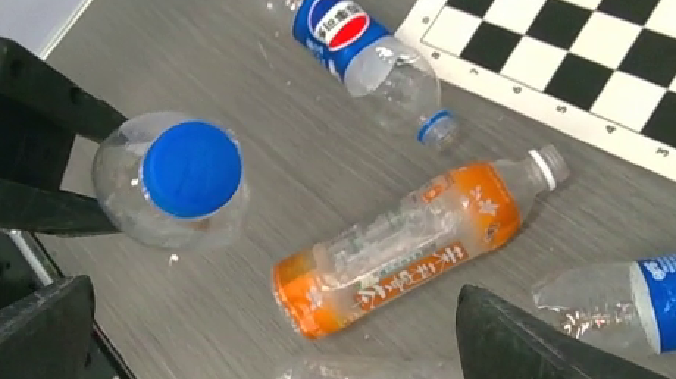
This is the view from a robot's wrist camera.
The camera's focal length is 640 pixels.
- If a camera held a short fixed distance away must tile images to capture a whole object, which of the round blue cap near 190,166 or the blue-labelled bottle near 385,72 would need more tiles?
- The blue-labelled bottle.
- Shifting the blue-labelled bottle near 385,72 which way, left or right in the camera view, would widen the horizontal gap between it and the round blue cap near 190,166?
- Right.
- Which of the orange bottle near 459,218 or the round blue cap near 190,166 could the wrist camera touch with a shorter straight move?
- The round blue cap.
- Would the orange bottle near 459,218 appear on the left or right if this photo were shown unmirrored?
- Right.
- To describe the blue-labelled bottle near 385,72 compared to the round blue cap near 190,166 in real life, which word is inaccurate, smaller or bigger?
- Smaller.
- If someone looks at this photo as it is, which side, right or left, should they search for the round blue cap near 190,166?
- Left.
